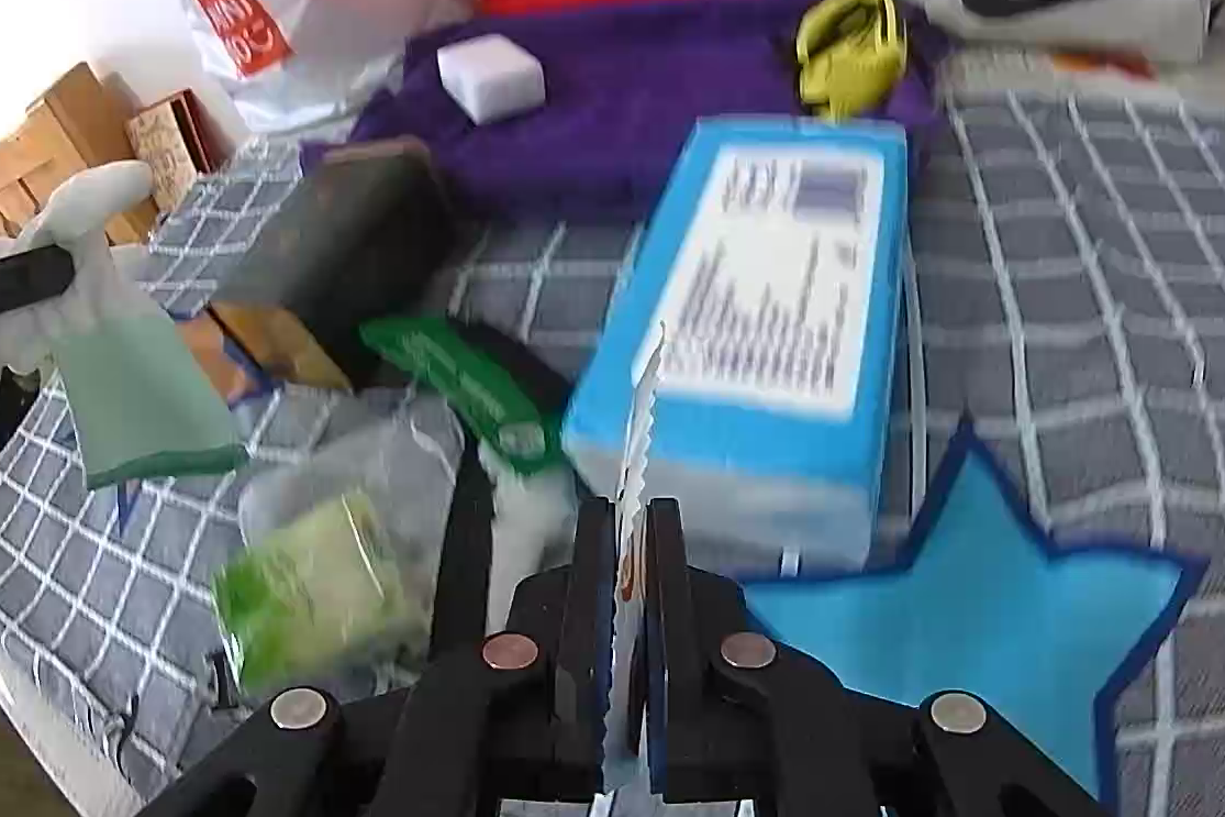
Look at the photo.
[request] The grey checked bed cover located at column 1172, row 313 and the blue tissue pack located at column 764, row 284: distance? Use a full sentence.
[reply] The grey checked bed cover located at column 1172, row 313 and the blue tissue pack located at column 764, row 284 are 19 cm apart.
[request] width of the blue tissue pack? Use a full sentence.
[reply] The blue tissue pack is approximately 9 cm in width.
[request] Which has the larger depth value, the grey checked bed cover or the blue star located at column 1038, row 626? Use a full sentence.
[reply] Of the grey checked bed cover and the blue star located at column 1038, row 626, the one sitting further away is the grey checked bed cover.
